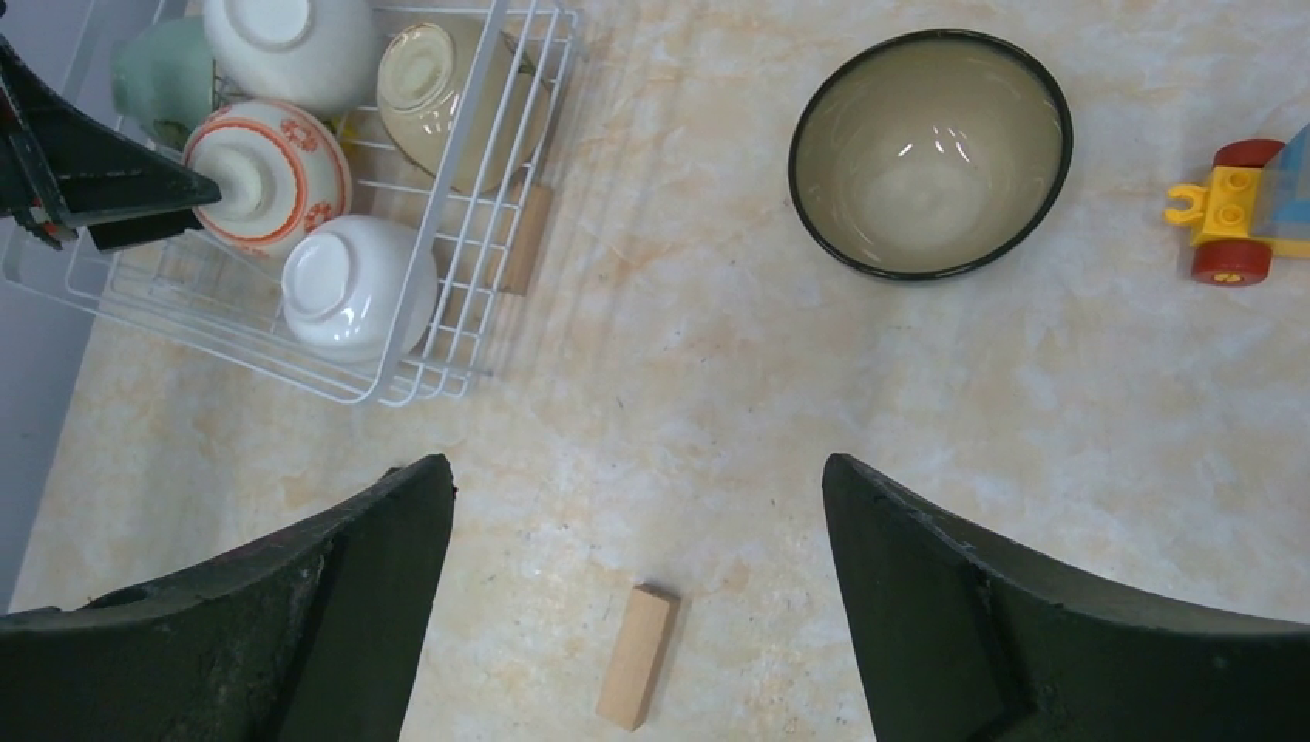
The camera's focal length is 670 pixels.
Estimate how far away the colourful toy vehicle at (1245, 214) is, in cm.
30.6
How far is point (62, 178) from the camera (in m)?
0.376
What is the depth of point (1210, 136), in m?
0.324
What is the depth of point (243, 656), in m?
0.071
